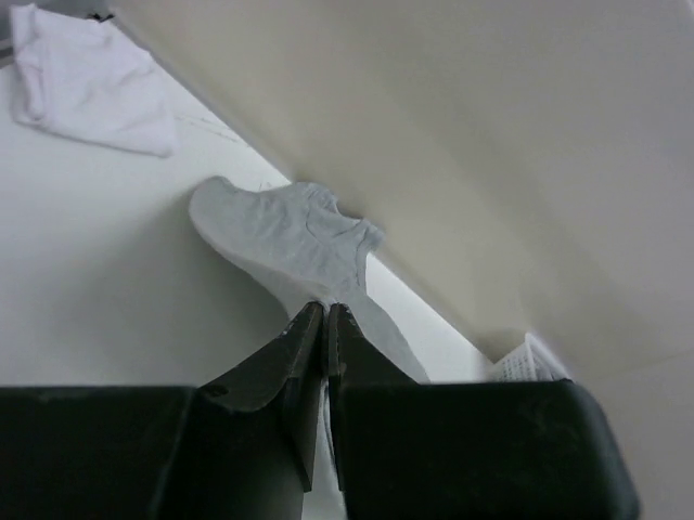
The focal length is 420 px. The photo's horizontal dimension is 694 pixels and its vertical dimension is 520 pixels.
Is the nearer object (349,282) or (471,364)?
(349,282)

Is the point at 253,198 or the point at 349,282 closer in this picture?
the point at 253,198

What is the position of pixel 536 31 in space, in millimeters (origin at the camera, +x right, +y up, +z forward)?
(242, 287, 512)

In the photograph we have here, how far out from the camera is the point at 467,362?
2.829 ft

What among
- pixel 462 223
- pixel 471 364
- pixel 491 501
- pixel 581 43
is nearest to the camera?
pixel 491 501

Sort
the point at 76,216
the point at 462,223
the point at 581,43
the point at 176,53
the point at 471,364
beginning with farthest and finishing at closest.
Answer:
the point at 471,364 → the point at 462,223 → the point at 176,53 → the point at 581,43 → the point at 76,216

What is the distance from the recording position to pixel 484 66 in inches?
21.65

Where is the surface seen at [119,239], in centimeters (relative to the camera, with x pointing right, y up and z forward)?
(-22.6, 2.7, 43.3)

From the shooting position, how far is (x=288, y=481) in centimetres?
6.5

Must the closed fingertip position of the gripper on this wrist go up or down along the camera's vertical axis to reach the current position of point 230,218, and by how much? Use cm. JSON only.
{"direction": "up", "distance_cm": 7.7}

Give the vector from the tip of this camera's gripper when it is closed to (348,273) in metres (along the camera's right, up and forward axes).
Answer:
(0.020, 0.005, 0.499)

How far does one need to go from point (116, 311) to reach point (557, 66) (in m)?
0.59

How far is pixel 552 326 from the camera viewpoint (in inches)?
34.65

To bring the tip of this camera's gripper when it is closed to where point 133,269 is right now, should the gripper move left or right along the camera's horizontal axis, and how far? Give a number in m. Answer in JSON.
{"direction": "left", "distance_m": 0.205}

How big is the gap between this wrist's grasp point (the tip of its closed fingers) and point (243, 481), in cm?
10.0

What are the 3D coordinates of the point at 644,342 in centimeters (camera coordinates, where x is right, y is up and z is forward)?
(62.9, -15.8, 85.9)

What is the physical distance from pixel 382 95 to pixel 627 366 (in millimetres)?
809

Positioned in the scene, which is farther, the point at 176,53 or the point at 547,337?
the point at 547,337

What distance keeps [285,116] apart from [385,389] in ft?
2.20

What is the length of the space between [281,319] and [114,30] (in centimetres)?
42.3

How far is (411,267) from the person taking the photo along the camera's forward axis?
827 mm

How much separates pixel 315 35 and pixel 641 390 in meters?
0.94

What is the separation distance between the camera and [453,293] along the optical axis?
86.2 centimetres

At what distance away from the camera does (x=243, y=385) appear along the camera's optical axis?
0.08 m

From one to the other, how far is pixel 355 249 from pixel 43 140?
44.1cm

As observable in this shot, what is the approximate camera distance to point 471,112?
594 mm

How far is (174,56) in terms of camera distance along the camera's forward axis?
612 mm
